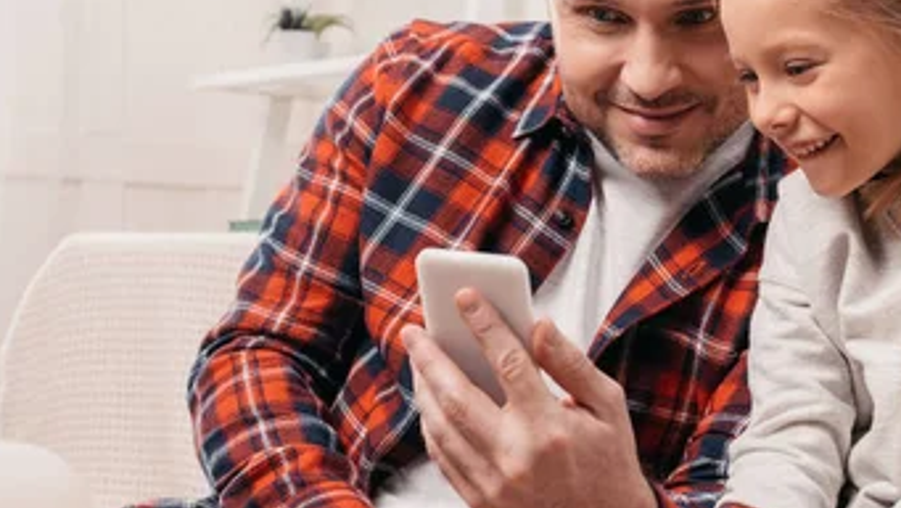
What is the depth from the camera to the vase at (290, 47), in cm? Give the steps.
Edges: (264, 48), (321, 45)
Real size across the view ~ 9.6 cm
Size in pixels = sqrt((321 - 264)**2 + (48 - 45)**2) = 57 px
Focal length ~ 1970 px
Distance = focal length * real size / size in pixels = 1970 * 9.6 / 57 = 331.8 cm
